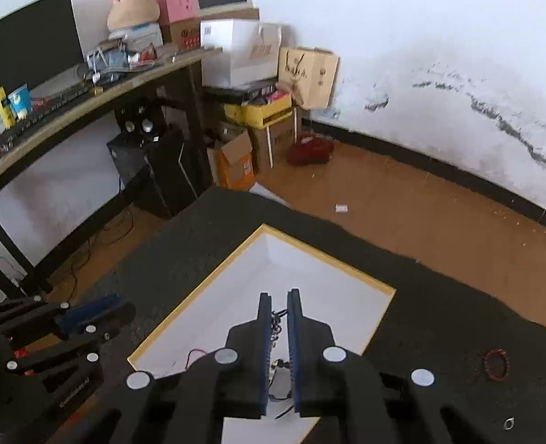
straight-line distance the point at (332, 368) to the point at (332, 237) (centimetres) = 52.7
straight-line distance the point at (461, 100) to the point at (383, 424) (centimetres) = 153.7
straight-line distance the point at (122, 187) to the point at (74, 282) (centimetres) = 56.1
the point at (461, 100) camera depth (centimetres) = 108.6
